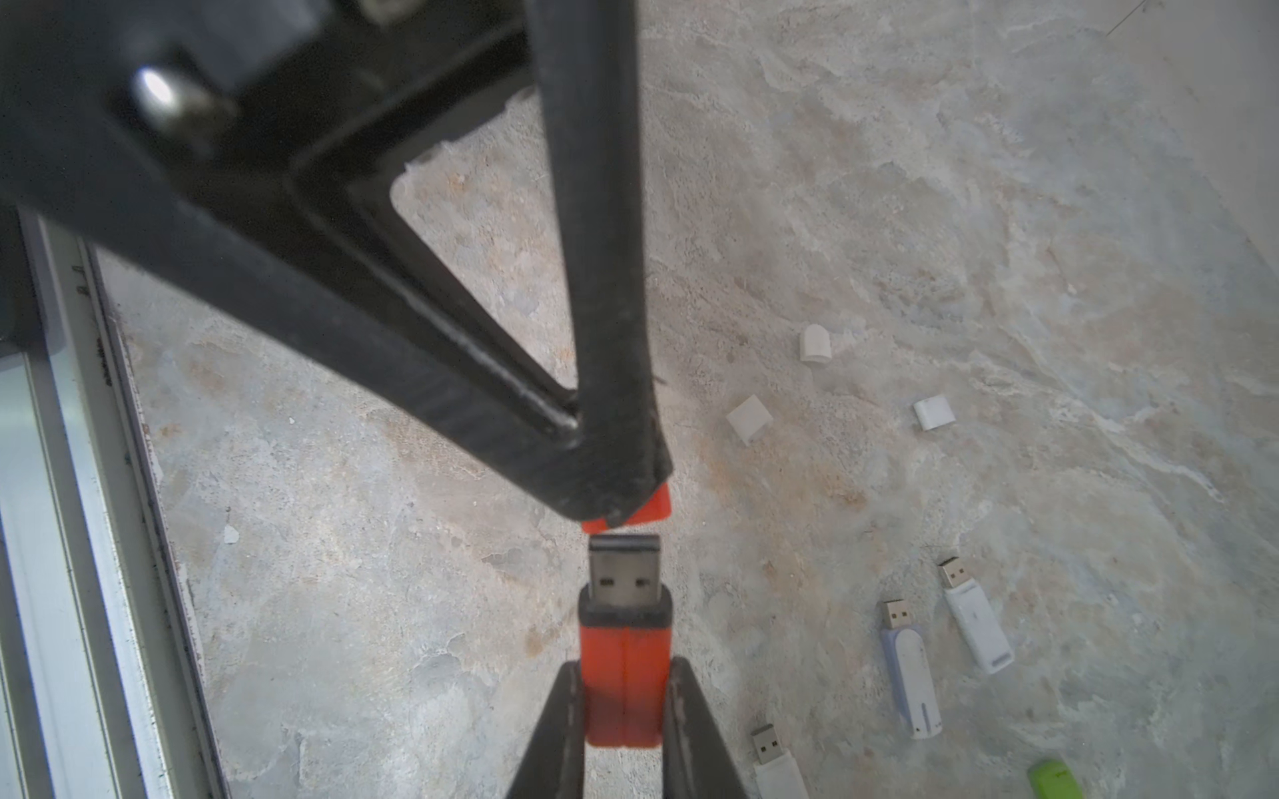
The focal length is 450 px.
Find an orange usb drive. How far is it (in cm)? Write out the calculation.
Location: (623, 603)
Endpoints: (625, 534), (625, 746)
Size in pixels = 746 − 534 = 212 px
Real size ≈ 4.0 cm
Distance from the camera = focal length × real size / size in pixels = 450 × 4.0 / 212 = 8.5 cm
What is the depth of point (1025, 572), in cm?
25.2
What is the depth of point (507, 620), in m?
0.216
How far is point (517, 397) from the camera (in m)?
0.067
